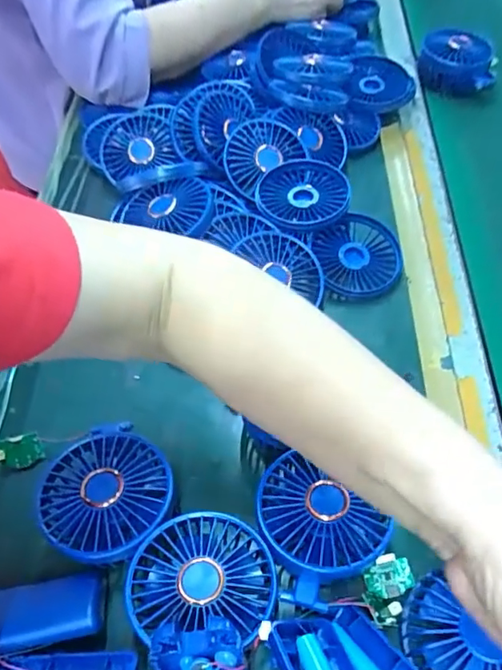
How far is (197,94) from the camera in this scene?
1.980 ft

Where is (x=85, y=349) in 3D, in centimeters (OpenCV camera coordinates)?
(-9.0, 1.1, 29.3)

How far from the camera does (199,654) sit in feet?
0.831

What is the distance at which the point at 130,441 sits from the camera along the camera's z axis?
0.358 metres

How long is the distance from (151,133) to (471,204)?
506 millimetres

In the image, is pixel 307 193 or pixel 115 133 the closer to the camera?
pixel 307 193

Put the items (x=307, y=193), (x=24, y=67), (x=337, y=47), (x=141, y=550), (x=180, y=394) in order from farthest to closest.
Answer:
(x=24, y=67) > (x=337, y=47) > (x=307, y=193) > (x=180, y=394) > (x=141, y=550)

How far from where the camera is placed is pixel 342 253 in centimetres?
49.7

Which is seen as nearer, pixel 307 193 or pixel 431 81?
pixel 307 193

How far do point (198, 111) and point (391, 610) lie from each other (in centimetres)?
50.6

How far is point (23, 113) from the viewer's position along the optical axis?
2.662 feet

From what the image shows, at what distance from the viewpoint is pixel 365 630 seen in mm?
284

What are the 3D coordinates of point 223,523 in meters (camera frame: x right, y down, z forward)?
(-0.017, 0.122, 0.318)

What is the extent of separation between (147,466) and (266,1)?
59.4cm

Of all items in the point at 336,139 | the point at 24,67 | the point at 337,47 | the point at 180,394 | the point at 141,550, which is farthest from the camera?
the point at 24,67

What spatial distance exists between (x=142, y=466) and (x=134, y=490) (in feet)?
0.060

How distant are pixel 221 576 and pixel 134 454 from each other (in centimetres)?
10.9

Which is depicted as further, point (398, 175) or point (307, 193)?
point (398, 175)

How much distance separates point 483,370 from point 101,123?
1.554 ft

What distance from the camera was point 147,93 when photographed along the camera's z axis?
661 mm

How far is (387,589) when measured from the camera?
0.312 m

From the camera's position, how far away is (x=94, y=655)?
10.86 inches

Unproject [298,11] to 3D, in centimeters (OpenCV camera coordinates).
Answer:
(5.8, -36.9, 69.8)
